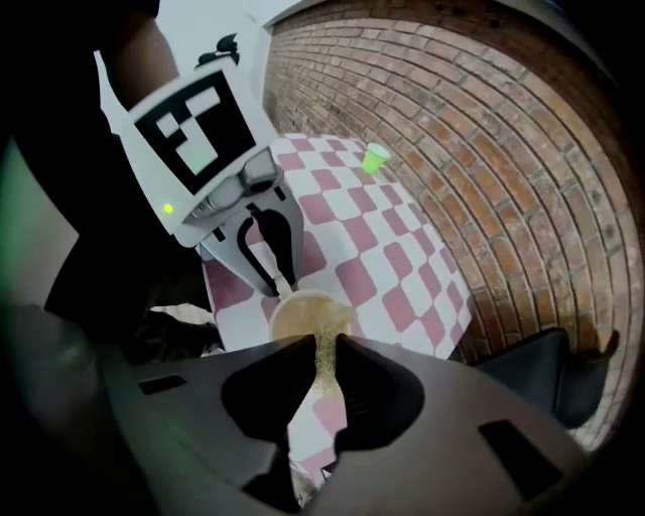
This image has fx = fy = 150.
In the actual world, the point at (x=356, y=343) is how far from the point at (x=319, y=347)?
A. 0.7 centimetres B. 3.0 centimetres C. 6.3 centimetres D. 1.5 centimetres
B
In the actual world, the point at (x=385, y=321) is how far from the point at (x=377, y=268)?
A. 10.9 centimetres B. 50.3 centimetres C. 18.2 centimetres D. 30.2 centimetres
A
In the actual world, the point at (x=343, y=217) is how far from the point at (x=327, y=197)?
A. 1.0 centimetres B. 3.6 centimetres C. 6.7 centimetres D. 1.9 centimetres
C
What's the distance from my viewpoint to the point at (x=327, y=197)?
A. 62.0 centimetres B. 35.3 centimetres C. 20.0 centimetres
B
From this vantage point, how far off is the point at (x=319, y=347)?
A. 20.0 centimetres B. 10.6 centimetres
B
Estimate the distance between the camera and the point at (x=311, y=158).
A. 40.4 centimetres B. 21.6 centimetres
A
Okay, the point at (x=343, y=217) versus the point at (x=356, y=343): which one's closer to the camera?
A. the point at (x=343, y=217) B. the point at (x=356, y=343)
B
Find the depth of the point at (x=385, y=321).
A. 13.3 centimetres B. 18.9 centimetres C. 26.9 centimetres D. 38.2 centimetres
C
